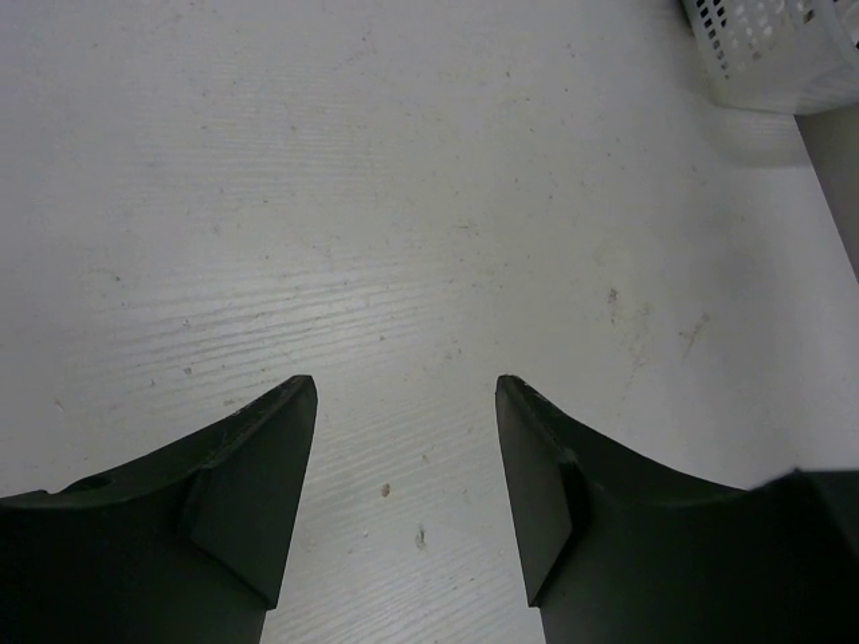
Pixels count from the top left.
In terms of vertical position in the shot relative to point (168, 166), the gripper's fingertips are further down.
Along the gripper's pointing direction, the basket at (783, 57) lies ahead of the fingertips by 34.0 cm.
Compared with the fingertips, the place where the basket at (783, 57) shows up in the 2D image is higher.
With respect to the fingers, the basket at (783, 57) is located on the right.
